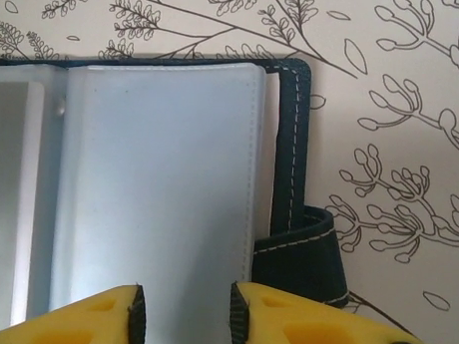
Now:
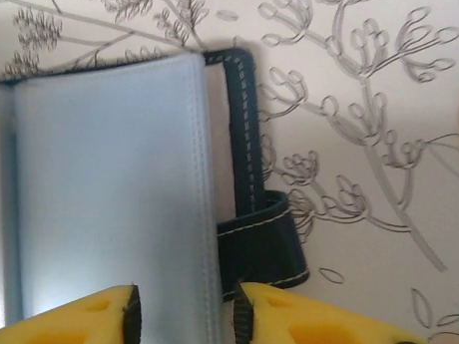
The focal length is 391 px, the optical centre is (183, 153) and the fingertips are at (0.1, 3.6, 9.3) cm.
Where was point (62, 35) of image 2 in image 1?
[159, 25]
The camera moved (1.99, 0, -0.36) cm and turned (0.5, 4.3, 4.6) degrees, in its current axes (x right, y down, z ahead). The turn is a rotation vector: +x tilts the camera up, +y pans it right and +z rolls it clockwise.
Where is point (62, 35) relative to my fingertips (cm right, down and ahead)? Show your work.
In image 1: (159, 25)
Lens distortion: small
With the camera's turn undone = (159, 25) rotated by (-0.5, -4.3, -4.6) degrees = (119, 31)
Disparity in x = 119 - 62 = 57 px
Pixels from centre = 119 - 183 = -64 px
Depth = (focal length × move right - pixels from centre × move ahead) / disparity = (391 × 1.99 - (-64) × (-0.36)) / 57 = (778.09 - 23.04) / 57 = 755.05 / 57 = 13.2 cm
Right of the camera = (x - centre x) × depth / focal length = (62 - 183) × 13.2 / 391 = -4.1 cm
Down from the camera = (y - centre y) × depth / focal length = (35 - 153) × 13.2 / 391 = -4.0 cm
From the fingertips = (right, down, depth) - fingertips = (-4.1, -4.0, 13.2) - (0.1, 3.6, 9.3) = (-4.2, -7.6, 3.9) cm
Would closing now pinch that exact spot? no
